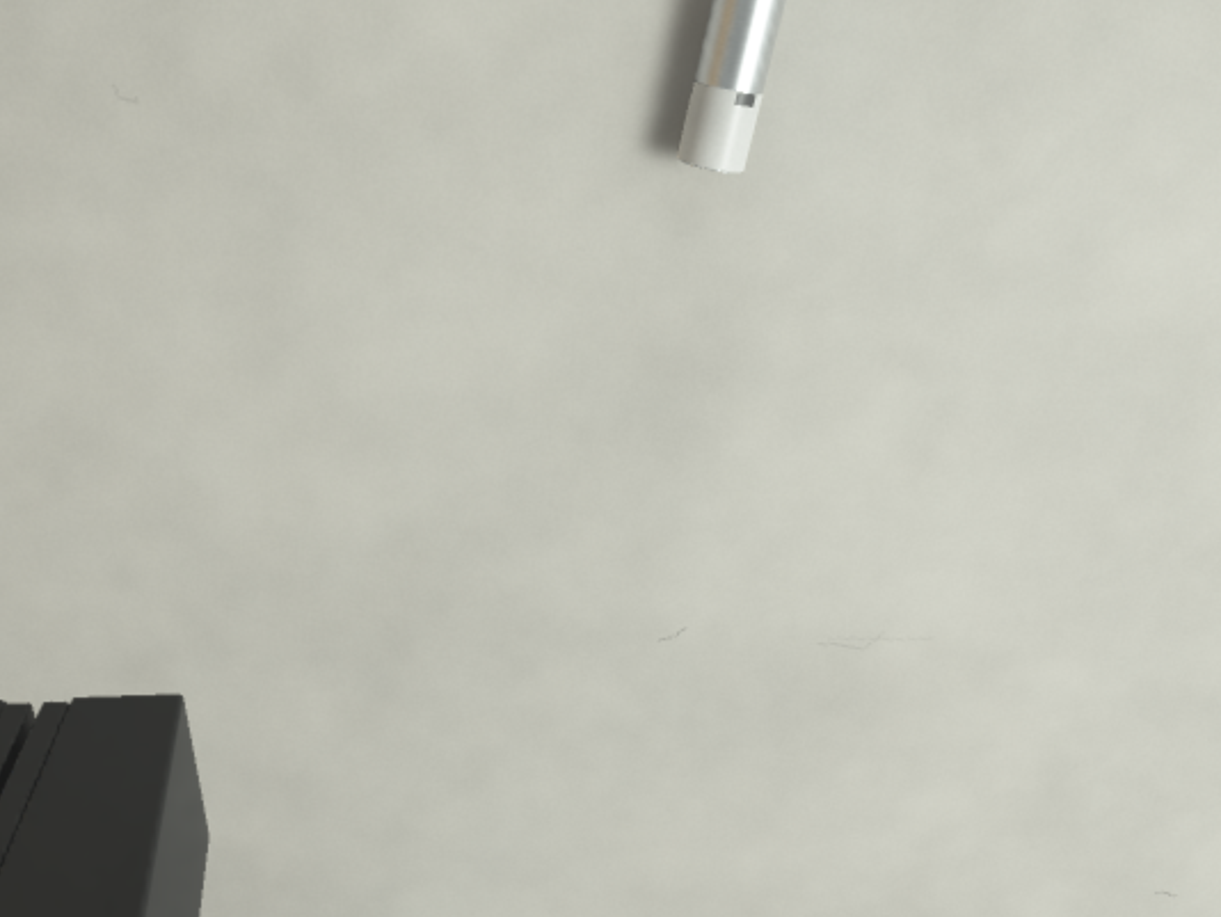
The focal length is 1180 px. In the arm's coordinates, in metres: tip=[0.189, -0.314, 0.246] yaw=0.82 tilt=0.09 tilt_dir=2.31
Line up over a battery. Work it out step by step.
Battery: pixel (739, 44)
Spot straight below the gripper: (318, 210)
Error right in the image ≈ 0.087 m
Error up in the image ≈ 0.033 m
Image right, in the arm's axes = (cos(yaw), sin(yaw)) = (cos(0.82), sin(0.82)) = (0.682, 0.731)
Image up, in the arm's axes = (-sin(yaw), cos(yaw)) = (-0.731, 0.682)
Move = error right × image right + error up × image up = 0.087 × (0.682, 0.731) + 0.033 × (-0.731, 0.682) = (0.035, 0.086) m
New position = tip + move = (0.189, -0.314) + (0.035, 0.086) = (0.224, -0.228) m
Distance to move = √(0.035² + 0.086²) = 0.093 m
Lined up before moving (within 0.02 m)? 0.093 ≥ 0.02, so no
